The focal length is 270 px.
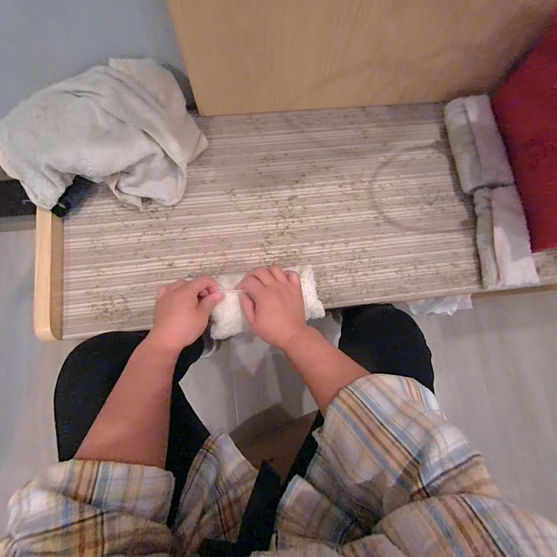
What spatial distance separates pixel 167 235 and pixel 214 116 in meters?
0.244

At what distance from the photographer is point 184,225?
0.472 metres

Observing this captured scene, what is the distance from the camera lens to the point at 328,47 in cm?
40.2

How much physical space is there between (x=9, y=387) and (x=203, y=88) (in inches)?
41.60

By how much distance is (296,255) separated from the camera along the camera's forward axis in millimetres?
477

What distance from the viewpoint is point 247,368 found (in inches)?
33.42

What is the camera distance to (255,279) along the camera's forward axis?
380 mm

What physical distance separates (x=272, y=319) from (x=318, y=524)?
229 millimetres

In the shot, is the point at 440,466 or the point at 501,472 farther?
the point at 501,472

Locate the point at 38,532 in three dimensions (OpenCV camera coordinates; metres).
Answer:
(-0.179, 0.189, 0.203)

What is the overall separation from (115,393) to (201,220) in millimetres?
293

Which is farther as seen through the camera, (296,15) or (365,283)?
(365,283)

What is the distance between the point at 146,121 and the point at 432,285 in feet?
1.735

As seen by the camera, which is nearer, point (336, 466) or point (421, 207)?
point (336, 466)

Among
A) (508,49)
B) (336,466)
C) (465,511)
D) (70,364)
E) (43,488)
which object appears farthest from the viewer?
(508,49)

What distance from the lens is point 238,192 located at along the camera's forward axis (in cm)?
48.9

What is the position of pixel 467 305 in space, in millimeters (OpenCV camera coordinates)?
(552, 80, 793)

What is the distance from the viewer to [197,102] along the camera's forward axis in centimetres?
47.5

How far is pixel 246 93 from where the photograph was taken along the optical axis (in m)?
0.464

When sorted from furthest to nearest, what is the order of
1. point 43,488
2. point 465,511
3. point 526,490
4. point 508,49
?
point 526,490, point 508,49, point 43,488, point 465,511

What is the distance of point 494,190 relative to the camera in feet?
1.560

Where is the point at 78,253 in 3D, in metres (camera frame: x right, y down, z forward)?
(-0.332, -0.042, 0.450)

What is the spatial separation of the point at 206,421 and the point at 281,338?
61.2 cm
